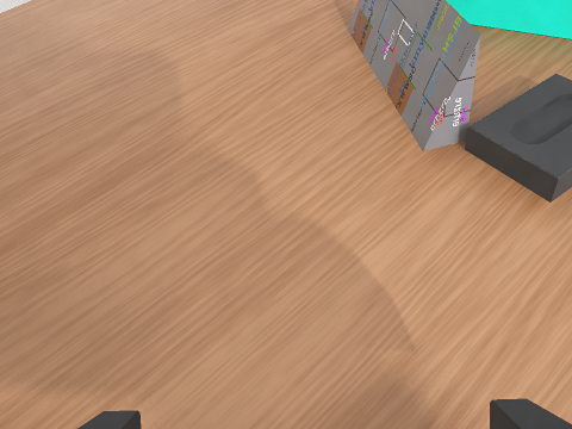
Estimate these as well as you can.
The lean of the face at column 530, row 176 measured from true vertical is 0°.
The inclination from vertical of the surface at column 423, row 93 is 22°.
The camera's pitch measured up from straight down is 44°.
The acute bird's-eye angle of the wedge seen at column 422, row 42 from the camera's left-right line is 79°.
